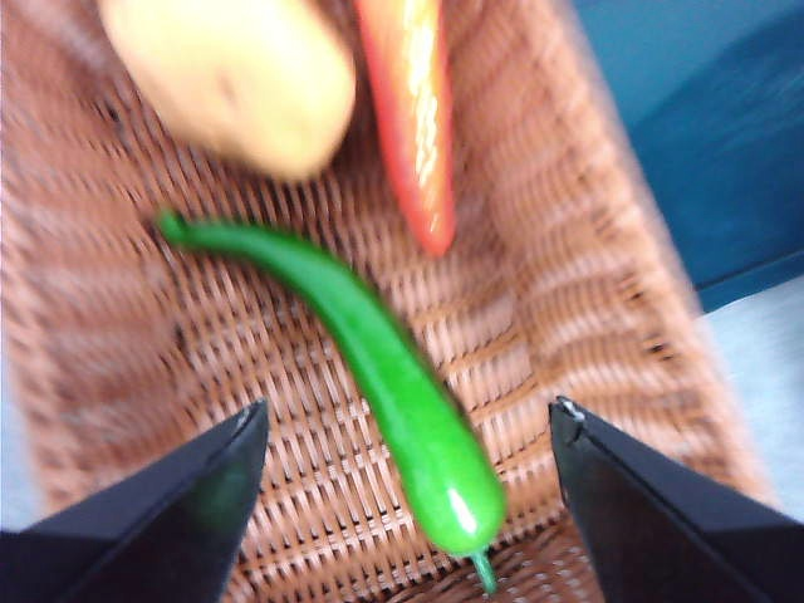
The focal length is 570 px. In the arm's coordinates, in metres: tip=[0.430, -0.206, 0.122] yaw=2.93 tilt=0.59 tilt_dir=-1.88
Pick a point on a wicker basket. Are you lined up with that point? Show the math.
Wicker basket: at (591, 303)
Going straight down, the gripper lands at: (399, 422)
Offset right in the picture ≈ 0.067 m
Offset up in the picture ≈ 0.041 m
Picture right, in the arm's axes = (cos(yaw), sin(yaw)) = (cos(2.93), sin(2.93)) = (-0.978, 0.210)
Picture up, in the arm's axes = (-sin(yaw), cos(yaw)) = (-0.210, -0.978)
Move = offset right × picture right + offset up × picture up = 0.067 × (-0.978, 0.210) + 0.041 × (-0.210, -0.978) = (-0.074, -0.026) m
New position = tip + move = (0.430, -0.206) + (-0.074, -0.026) = (0.356, -0.232) m
Distance to move = √((-0.074)² + (-0.026)²) = 0.078 m
Lined up (within 0.02 m)? 0.078 ≥ 0.02, so no
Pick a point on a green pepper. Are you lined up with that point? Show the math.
Green pepper: at (378, 353)
Going straight down, the gripper lands at: (399, 422)
Offset right in the picture ≈ -0.007 m
Offset up in the picture ≈ 0.024 m
Picture right, in the arm's axes = (cos(yaw), sin(yaw)) = (cos(2.93), sin(2.93)) = (-0.978, 0.210)
Picture up, in the arm's axes = (-sin(yaw), cos(yaw)) = (-0.210, -0.978)
Move = offset right × picture right + offset up × picture up = -0.007 × (-0.978, 0.210) + 0.024 × (-0.210, -0.978) = (0.002, -0.025) m
New position = tip + move = (0.430, -0.206) + (0.002, -0.025) = (0.432, -0.231) m
Distance to move = √(0.002² + (-0.025)²) = 0.025 m
Lined up (within 0.02 m)? 0.025 ≥ 0.02, so no
